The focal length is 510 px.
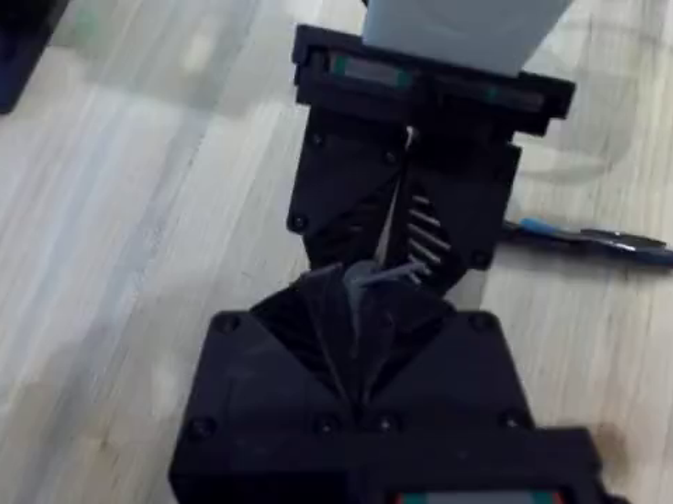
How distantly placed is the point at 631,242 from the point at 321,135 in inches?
7.88

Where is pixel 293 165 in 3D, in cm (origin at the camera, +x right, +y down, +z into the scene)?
(-2.8, -5.7, 34.1)

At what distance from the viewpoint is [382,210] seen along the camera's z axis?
8.40 inches

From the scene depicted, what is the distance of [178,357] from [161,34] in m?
0.24

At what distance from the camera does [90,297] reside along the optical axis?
0.34m

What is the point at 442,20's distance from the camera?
0.512ft

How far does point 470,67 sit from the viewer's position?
0.574 ft

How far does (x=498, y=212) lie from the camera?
0.20 meters

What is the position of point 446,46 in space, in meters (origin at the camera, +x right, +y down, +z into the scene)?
(0.036, -0.068, 0.167)

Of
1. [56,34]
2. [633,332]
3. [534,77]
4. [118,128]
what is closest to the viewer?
[534,77]

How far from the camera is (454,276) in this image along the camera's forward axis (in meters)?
0.21

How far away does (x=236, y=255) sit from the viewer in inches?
13.04

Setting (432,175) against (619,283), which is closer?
(432,175)

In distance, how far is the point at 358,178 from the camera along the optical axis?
0.670 ft

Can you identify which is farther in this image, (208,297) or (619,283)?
(208,297)

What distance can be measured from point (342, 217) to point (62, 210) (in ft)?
0.79

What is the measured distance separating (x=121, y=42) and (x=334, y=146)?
27.0cm
